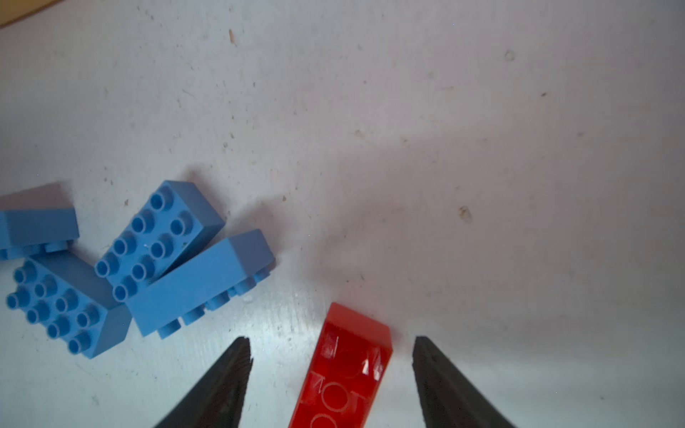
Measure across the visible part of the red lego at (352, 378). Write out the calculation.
Real size ≈ 3.2 cm
Endpoints: (310, 364), (378, 388)
Size in pixels = √((378 - 310)² + (388 - 364)²) = 72 px
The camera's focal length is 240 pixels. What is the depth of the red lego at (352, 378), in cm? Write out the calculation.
Depth = focal length · real size / size in pixels = 240 · 3.2 / 72 = 10.7 cm
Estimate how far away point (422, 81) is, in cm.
11.8
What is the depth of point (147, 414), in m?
0.156
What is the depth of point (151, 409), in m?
0.155
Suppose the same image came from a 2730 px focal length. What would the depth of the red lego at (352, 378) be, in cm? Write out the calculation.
Depth = focal length · real size / size in pixels = 2730 · 3.2 / 72 = 121.3 cm
